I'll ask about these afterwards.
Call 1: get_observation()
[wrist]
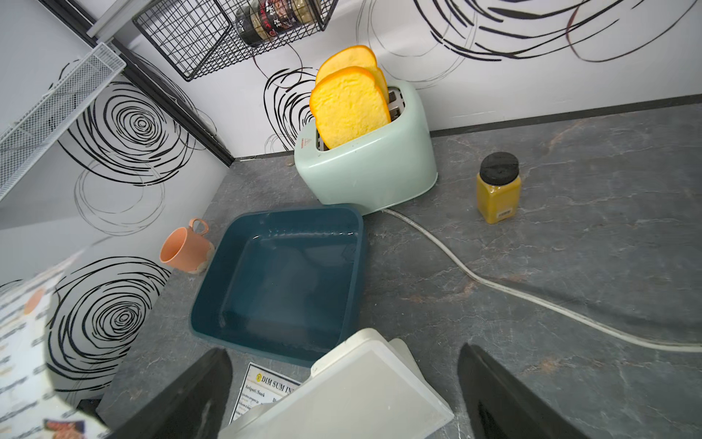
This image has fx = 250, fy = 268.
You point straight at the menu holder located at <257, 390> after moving 15.2 cm left and 35.1 cm down.
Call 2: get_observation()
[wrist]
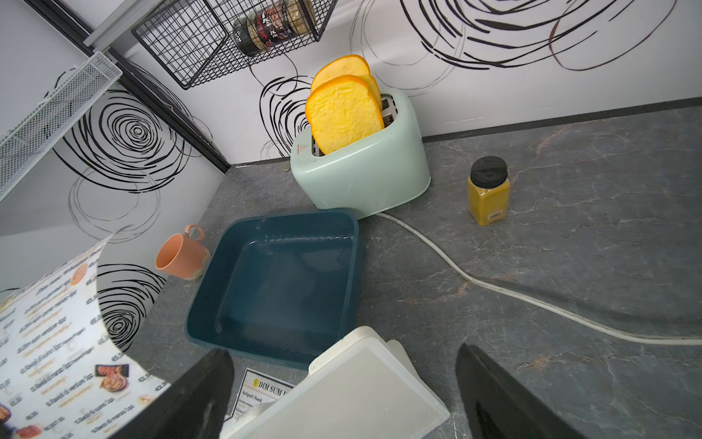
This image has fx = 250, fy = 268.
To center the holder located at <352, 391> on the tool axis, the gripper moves 0.7 cm right and 13.3 cm down.
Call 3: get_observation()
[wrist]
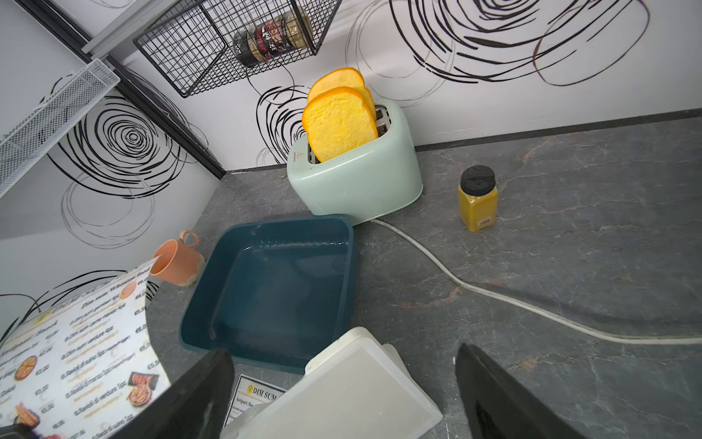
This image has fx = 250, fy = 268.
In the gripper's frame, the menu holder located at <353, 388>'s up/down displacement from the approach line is 13.7 cm down.
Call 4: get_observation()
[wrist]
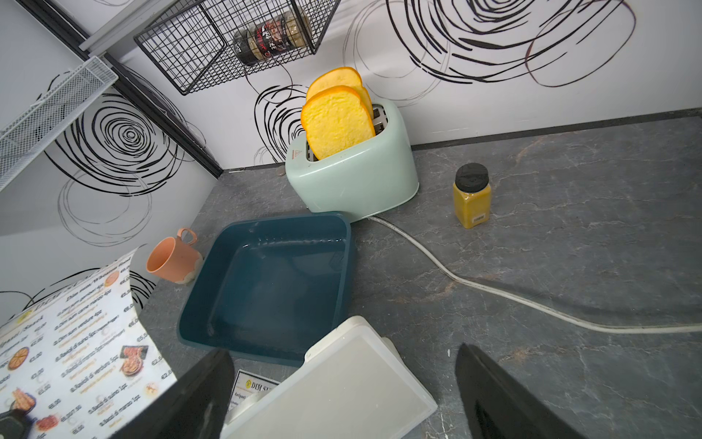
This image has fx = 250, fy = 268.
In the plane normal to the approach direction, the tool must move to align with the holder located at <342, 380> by 0.3 cm left and 13.8 cm down.
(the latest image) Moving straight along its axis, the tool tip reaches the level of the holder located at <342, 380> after 7.7 cm.
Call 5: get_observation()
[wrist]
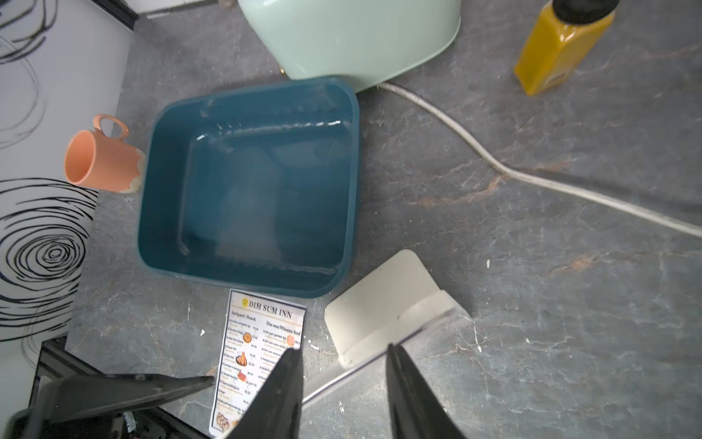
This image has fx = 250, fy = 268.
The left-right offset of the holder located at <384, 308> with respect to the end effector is 4.8 cm right.
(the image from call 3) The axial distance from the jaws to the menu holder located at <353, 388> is 7.1 cm.
